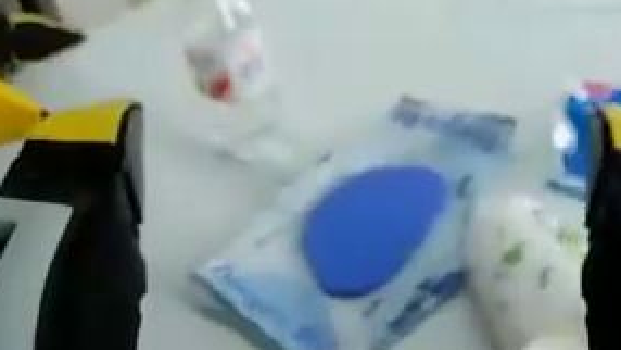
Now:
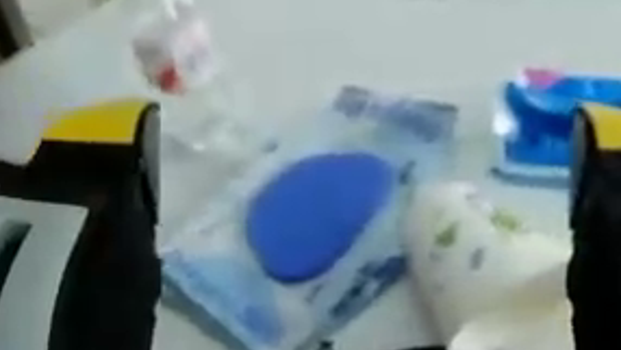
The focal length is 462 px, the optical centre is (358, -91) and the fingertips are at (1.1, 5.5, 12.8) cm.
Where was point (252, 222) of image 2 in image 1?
[308, 235]
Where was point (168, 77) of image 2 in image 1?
[221, 85]
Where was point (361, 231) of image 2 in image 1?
[419, 246]
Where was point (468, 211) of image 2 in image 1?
[534, 227]
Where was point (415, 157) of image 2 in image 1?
[472, 170]
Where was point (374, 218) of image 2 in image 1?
[432, 232]
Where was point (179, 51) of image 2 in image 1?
[234, 59]
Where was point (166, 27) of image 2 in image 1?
[222, 35]
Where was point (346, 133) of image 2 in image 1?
[402, 145]
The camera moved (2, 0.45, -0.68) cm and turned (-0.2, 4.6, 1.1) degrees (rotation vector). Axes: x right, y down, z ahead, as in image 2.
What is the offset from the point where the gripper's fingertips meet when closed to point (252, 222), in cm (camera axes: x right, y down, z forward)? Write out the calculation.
In image 1: (308, 235)
Lens distortion: too large to triangulate
Depth ≈ 23.4 cm
Right of the camera ≈ -6.6 cm
Down from the camera ≈ 19.5 cm
Offset = (right, down, depth) - fingertips = (-6.6, 19.5, 23.4) - (1.1, 5.5, 12.8) = (-7.7, 14.0, 10.6) cm
Between the fingers? no
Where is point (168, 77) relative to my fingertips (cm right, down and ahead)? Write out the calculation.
In image 1: (221, 85)
Lens distortion: too large to triangulate
Depth ≈ 29.0 cm
Right of the camera ≈ -13.4 cm
Down from the camera ≈ 11.8 cm
Offset = (right, down, depth) - fingertips = (-13.4, 11.8, 29.0) - (1.1, 5.5, 12.8) = (-14.5, 6.3, 16.2) cm
Between the fingers? no
